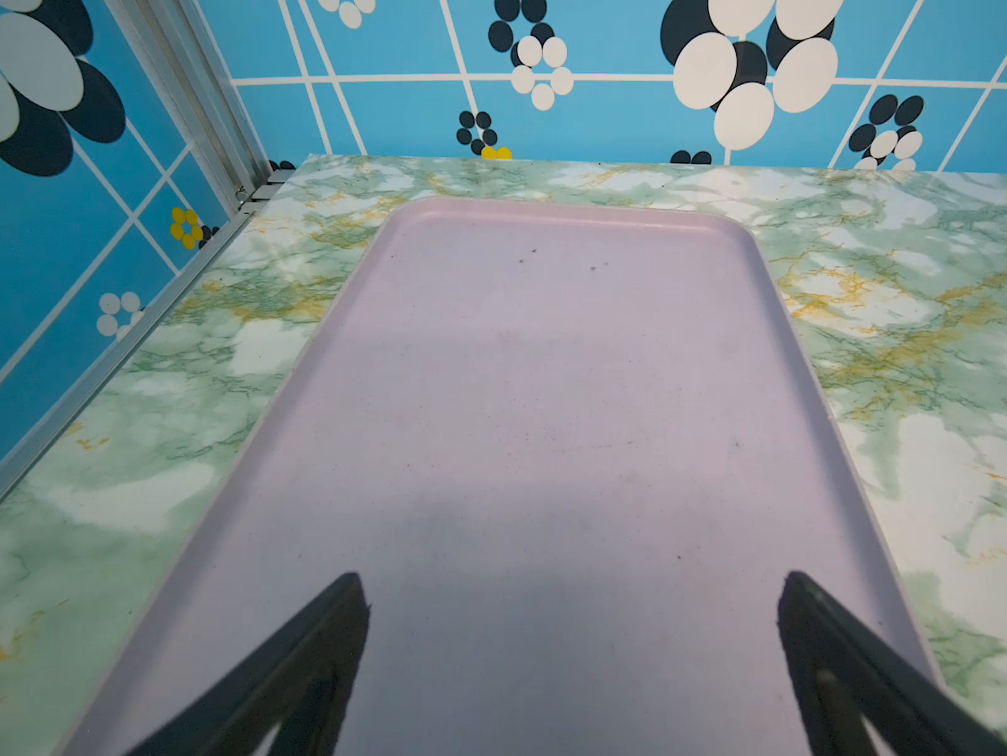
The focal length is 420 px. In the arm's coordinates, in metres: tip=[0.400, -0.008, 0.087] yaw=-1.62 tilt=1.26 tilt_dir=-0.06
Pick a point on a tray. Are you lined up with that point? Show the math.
Tray: at (545, 434)
Where the gripper would land if lowered straight down: (555, 675)
Offset right in the image ≈ -0.006 m
Offset up in the image ≈ 0.096 m
Image right, in the arm's axes = (cos(yaw), sin(yaw)) = (cos(-1.62), sin(-1.62)) = (-0.049, -0.999)
Image up, in the arm's axes = (-sin(yaw), cos(yaw)) = (0.999, -0.049)
Move = offset right * image right + offset up * image up = -0.006 * (-0.049, -0.999) + 0.096 * (0.999, -0.049) = (0.096, 0.001) m
Target = tip + move = (0.400, -0.008) + (0.096, 0.001) = (0.496, -0.007) m
Distance to move = sqrt(0.096^2 + 0.001^2) = 0.096 m
Lined up (within 0.02 m)? 0.096 >= 0.02, so no
